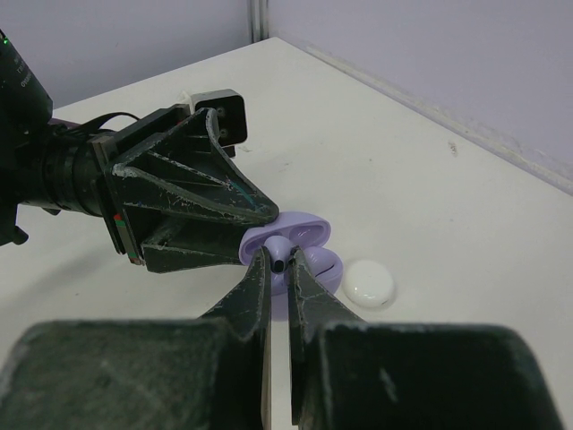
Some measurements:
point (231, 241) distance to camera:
17.8 cm
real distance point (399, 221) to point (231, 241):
27.3 cm
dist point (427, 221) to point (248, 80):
39.0 cm
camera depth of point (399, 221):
40.0 cm
